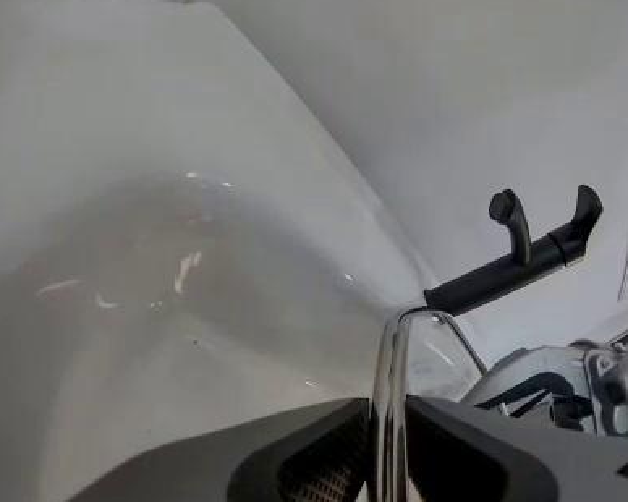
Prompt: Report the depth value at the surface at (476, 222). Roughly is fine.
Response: 26 centimeters

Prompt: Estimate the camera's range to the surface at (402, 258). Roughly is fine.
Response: 25 centimeters

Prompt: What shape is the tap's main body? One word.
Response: Cylindrical

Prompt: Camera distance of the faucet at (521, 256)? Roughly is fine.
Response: 19 centimeters

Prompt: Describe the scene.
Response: A glossy white basin, like a sink or bathtub, fills much of the view, with a black tap mounted beside a pale wall. The dark jaws of a gripper reach in from the bottom edge, and a shiny metal strip runs between them. Some grey and metallic mechanical parts are visible at the lower right.

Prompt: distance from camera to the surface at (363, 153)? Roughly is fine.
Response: 25 centimeters

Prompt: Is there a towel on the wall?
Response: No, there isn't.

